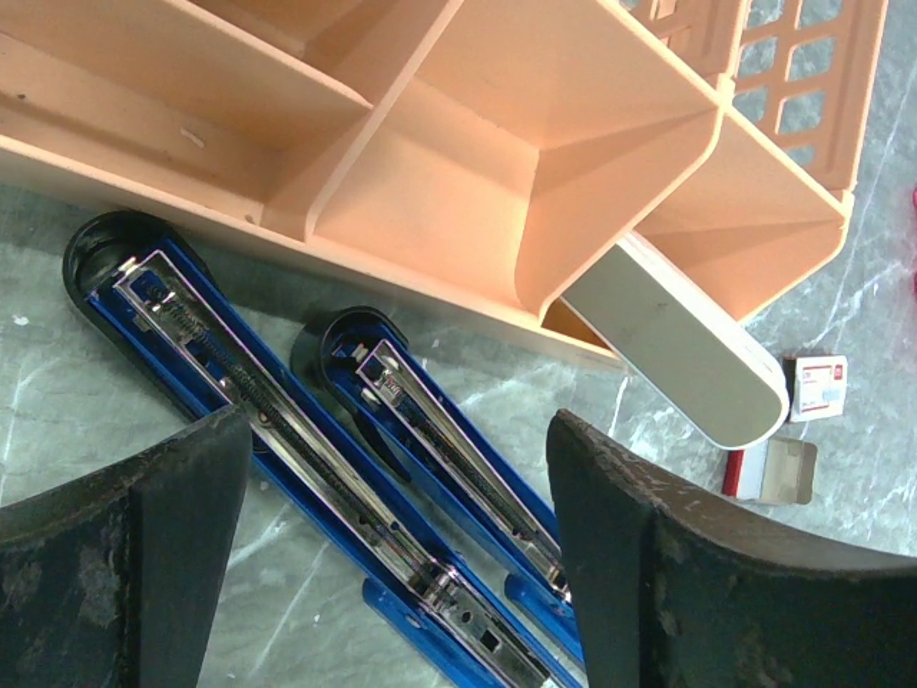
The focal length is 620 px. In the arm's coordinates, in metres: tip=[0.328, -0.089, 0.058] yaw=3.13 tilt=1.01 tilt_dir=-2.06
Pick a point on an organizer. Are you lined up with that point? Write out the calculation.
Organizer: at (420, 146)
Spot straight below the gripper: (326, 404)
Gap right in the picture ≈ 0.022 m
Gap up in the picture ≈ 0.074 m
Picture right, in the arm's axes = (cos(yaw), sin(yaw)) = (cos(3.13), sin(3.13)) = (-1.000, 0.012)
Picture up, in the arm's axes = (-sin(yaw), cos(yaw)) = (-0.012, -1.000)
Move = gap right * picture right + gap up * picture up = 0.022 * (-1.000, 0.012) + 0.074 * (-0.012, -1.000) = (-0.023, -0.074) m
Goal = tip + move = (0.328, -0.089) + (-0.023, -0.074) = (0.305, -0.163) m
Length of the move = sqrt((-0.023)^2 + (-0.074)^2) = 0.077 m
Lined up (within 0.02 m)? 0.077 >= 0.02, so no
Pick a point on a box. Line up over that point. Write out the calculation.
Box: at (770, 469)
Spot straight below the gripper: (326, 404)
Gap right in the picture ≈ 0.288 m
Gap up in the picture ≈ -0.057 m
Picture right, in the arm's axes = (cos(yaw), sin(yaw)) = (cos(3.13), sin(3.13)) = (-1.000, 0.012)
Picture up, in the arm's axes = (-sin(yaw), cos(yaw)) = (-0.012, -1.000)
Move = gap right * picture right + gap up * picture up = 0.288 * (-1.000, 0.012) + (-0.057) * (-0.012, -1.000) = (-0.287, 0.060) m
Goal = tip + move = (0.328, -0.089) + (-0.287, 0.060) = (0.041, -0.029) m
Length of the move = sqrt((-0.287)^2 + 0.060^2) = 0.293 m
Lined up to begin with (within 0.02 m)? 0.293 >= 0.02, so no
